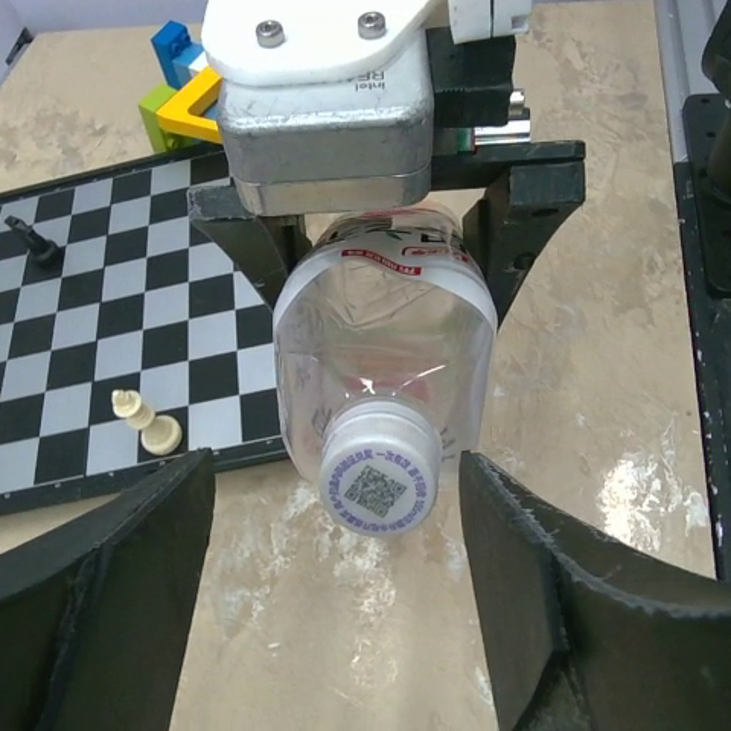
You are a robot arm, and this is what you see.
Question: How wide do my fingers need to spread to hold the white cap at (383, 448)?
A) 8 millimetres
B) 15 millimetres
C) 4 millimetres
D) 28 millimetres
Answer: D

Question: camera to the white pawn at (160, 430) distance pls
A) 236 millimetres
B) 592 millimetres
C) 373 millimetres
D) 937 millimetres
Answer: C

